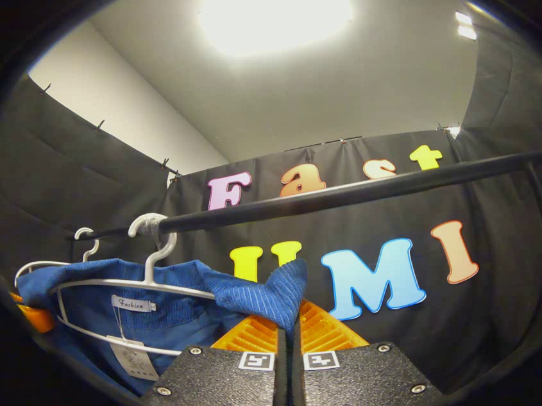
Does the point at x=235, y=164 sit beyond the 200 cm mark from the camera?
No
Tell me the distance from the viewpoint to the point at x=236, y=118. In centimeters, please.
About 209.3 cm.
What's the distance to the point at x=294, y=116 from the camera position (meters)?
Roughly 2.074 m.
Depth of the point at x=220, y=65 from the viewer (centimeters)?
I'd estimate 141.6 cm.
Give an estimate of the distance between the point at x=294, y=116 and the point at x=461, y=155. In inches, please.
69.1 in
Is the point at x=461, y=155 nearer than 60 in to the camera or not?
Yes
